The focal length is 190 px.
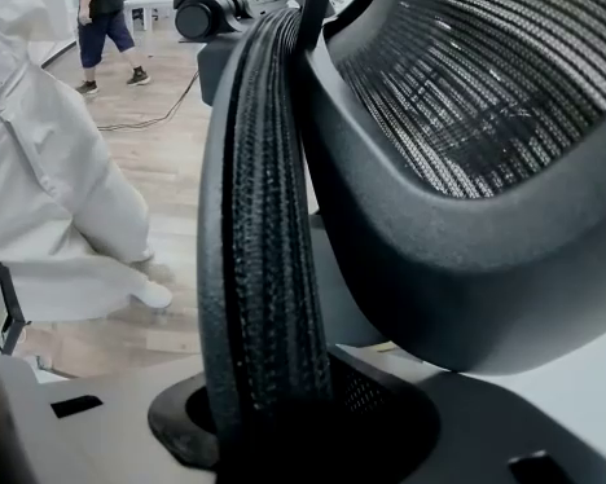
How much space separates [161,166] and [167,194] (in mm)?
222

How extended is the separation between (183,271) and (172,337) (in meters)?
0.31

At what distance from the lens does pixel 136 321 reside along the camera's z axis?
0.67 metres

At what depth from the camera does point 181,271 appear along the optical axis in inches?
32.65

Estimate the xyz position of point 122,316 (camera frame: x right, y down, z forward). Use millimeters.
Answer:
(-804, 333, 646)

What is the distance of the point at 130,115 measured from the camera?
989 millimetres

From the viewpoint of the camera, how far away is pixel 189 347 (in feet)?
2.36

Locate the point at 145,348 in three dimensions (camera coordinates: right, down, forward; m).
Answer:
(-0.680, 0.465, 0.640)

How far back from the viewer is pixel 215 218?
0.07 m

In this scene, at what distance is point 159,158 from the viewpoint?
979 mm

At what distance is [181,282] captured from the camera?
81.0 cm

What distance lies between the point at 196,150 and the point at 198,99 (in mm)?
645

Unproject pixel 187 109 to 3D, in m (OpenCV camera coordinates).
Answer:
(-0.881, -1.028, 1.197)

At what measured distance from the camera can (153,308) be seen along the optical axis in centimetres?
71.9

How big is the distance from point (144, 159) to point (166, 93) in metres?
0.79

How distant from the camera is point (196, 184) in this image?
39.96 inches
